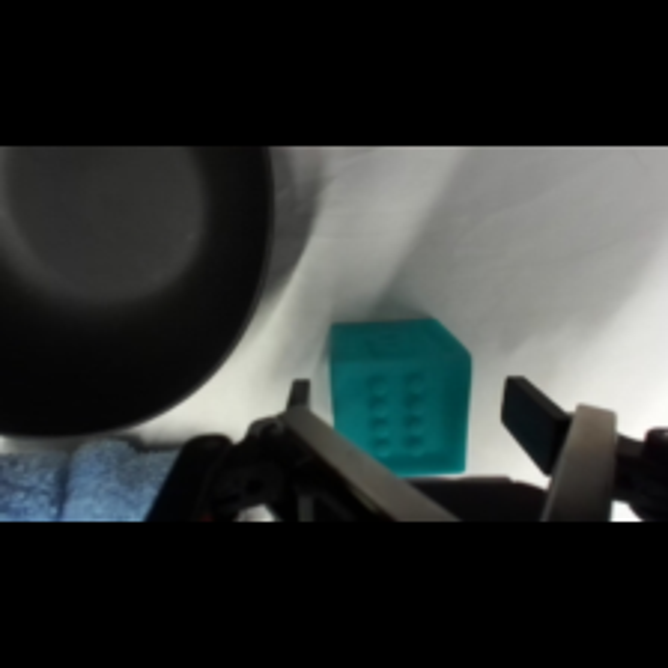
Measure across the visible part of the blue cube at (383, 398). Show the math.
Real span ≈ 5.2 cm
Endpoints: (332, 398), (469, 398)
Span in the image = 469 − 332 = 137 px
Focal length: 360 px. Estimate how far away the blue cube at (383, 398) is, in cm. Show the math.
Distance = focal length × real span / span in the image = 360 × 5.2 / 137 = 13.7 cm
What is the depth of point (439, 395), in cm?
13.8
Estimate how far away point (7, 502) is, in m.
0.15
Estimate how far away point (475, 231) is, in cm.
17.1
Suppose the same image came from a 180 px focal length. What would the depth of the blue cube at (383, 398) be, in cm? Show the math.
Distance = focal length × real span / span in the image = 180 × 5.2 / 137 = 6.8 cm
